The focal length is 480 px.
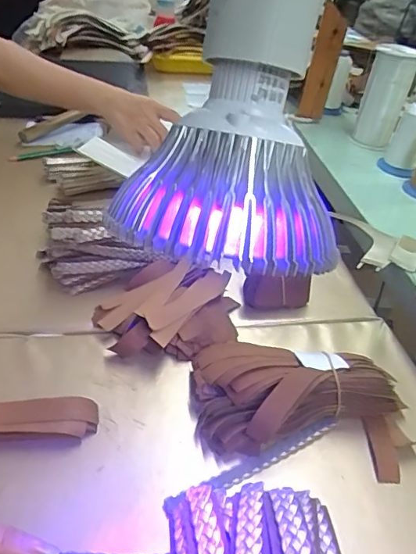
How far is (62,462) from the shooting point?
0.364 m

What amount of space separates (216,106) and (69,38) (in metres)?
1.116

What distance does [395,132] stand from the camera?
0.802 m

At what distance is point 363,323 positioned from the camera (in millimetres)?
525

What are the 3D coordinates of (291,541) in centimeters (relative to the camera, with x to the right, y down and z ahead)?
(3.9, 12.3, 21.4)

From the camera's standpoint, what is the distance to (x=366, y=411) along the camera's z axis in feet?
1.375

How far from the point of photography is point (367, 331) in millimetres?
520

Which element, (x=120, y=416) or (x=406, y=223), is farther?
(x=406, y=223)

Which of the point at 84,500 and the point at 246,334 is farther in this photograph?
the point at 246,334

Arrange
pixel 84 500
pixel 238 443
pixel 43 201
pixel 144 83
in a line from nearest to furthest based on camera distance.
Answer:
pixel 84 500 → pixel 238 443 → pixel 43 201 → pixel 144 83

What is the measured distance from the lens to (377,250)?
583mm

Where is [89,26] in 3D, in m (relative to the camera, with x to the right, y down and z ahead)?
(-0.275, -0.577, 1.137)

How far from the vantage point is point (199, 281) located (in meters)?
0.508

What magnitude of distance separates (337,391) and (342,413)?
0.096 ft

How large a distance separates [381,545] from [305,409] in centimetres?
11.2

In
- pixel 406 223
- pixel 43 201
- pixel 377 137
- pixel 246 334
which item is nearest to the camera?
pixel 246 334

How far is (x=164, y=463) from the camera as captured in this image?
0.371m

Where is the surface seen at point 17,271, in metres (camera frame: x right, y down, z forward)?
(-0.226, -0.006, 0.560)

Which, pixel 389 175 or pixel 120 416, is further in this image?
pixel 389 175

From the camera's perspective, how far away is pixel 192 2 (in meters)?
1.332

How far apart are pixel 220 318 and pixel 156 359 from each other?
8.1cm

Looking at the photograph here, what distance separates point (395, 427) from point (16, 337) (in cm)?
36.2

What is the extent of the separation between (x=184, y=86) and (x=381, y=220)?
0.536 meters
